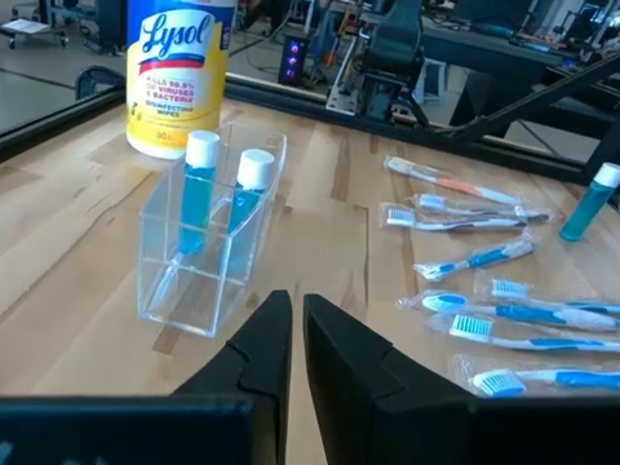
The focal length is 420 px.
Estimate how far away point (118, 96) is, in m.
0.607
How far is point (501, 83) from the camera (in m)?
1.014
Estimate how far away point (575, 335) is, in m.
0.343
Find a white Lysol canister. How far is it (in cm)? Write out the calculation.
Location: (176, 71)
Opposite edges: (127, 79), (224, 79)
Size in the image = 224 − 127 = 97 px
Physical size ≈ 10.4 cm
Distance = focal length × physical size ÷ size in the image = 420 × 10.4 ÷ 97 = 45.0 cm
